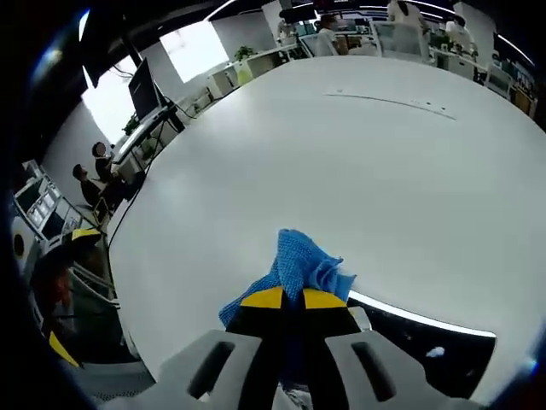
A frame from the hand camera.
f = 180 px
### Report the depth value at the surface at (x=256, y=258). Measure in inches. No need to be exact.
Roughly 6 inches.

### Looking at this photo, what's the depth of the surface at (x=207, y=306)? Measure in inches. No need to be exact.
Roughly 6 inches from the viewpoint.

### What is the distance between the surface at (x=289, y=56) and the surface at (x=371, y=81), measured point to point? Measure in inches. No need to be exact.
Approximately 143 inches.

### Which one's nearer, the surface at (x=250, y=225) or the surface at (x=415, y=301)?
It looks like the surface at (x=415, y=301) is nearer.

